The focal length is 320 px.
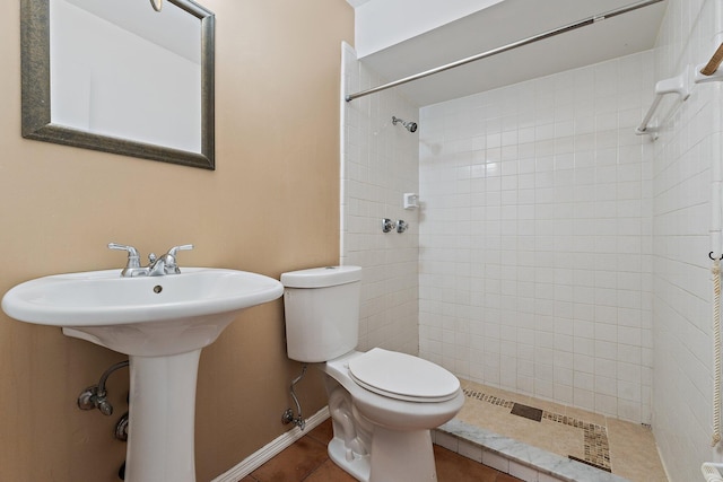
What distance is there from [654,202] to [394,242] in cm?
142

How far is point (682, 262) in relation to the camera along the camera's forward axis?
3.89ft

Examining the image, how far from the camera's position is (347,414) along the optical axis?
1427 millimetres

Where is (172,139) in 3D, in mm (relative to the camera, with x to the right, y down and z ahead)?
(-643, -345, 1093)

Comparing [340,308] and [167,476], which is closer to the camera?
[167,476]

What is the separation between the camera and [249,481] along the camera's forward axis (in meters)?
1.27

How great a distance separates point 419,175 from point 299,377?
5.53ft

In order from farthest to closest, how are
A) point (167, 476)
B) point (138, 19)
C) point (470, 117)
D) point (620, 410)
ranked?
point (470, 117) > point (620, 410) > point (138, 19) > point (167, 476)

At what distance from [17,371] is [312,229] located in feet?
3.56

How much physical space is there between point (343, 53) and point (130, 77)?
113cm

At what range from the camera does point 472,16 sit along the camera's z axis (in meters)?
1.49

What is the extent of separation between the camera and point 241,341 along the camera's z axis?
4.24 feet

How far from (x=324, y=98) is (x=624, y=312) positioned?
201 cm

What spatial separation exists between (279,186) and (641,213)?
191 cm

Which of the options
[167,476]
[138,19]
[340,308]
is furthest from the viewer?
[340,308]

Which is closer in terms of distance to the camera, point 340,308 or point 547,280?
point 340,308

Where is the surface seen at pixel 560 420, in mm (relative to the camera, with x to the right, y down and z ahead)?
(1082, 975, 1746)

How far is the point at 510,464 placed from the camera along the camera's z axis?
4.54 ft

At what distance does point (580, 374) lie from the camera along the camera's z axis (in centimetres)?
189

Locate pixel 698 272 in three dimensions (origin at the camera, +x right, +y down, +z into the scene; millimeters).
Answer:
(1065, 100, 1017)

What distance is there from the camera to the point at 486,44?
5.62 feet

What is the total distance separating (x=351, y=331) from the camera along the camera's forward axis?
151cm
